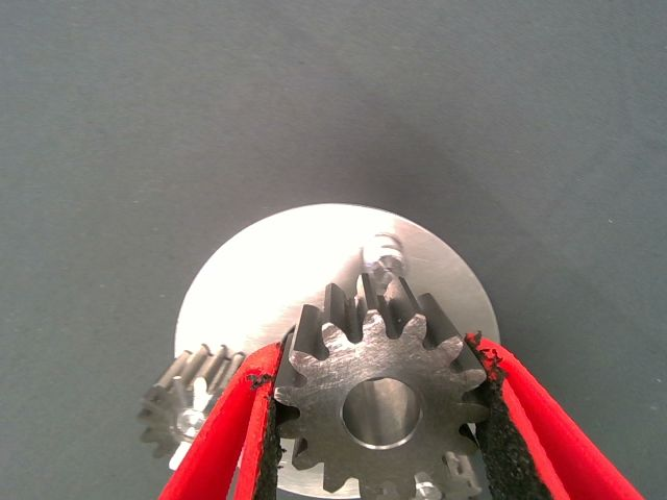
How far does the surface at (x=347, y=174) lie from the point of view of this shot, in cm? 15.6 centimetres.
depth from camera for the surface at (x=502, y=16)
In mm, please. 143 millimetres.
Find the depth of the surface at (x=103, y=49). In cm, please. 14.6 centimetres.
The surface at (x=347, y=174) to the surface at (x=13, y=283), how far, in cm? 14.8 centimetres.
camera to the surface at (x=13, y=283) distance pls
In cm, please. 16.7 centimetres.
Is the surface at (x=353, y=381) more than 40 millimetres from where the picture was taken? Yes.
